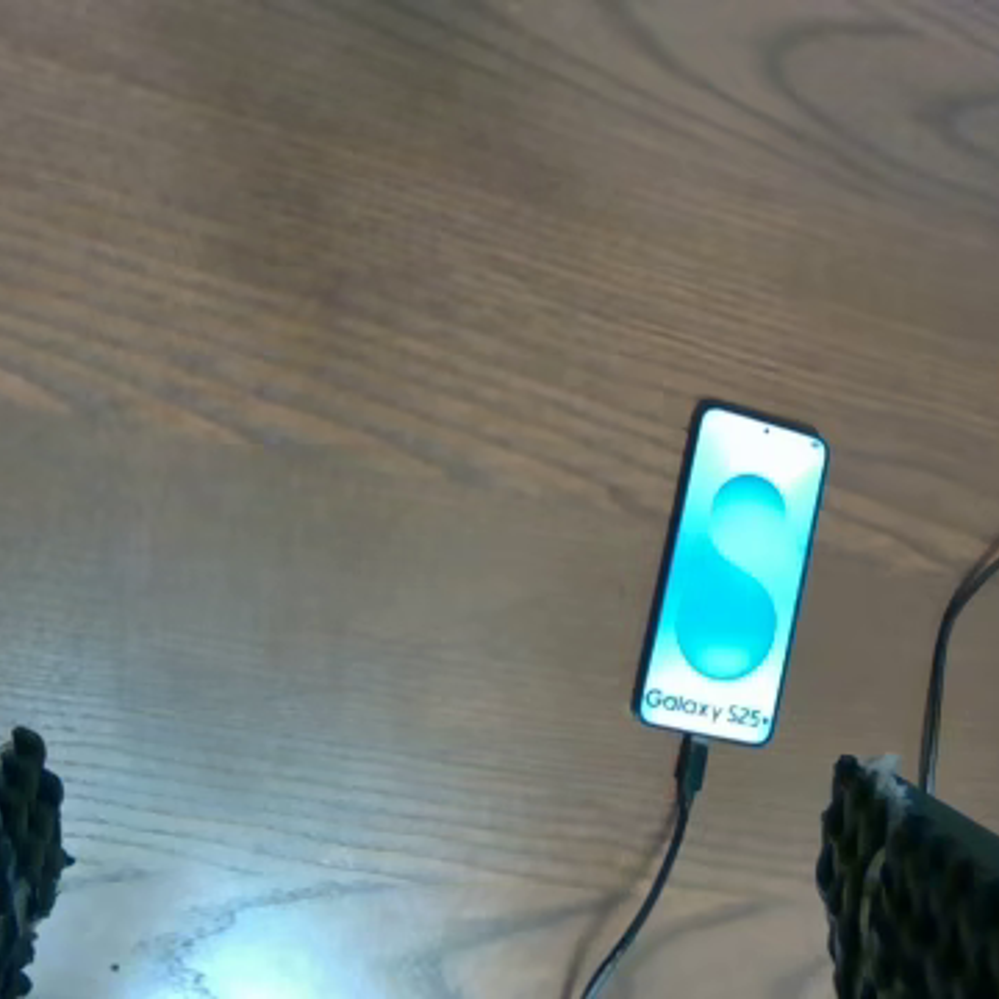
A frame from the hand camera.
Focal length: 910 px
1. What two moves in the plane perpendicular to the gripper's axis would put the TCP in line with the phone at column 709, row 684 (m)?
Right 0.13 m, then down 0.20 m
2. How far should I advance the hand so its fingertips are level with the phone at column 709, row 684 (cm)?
Roughly 28 cm
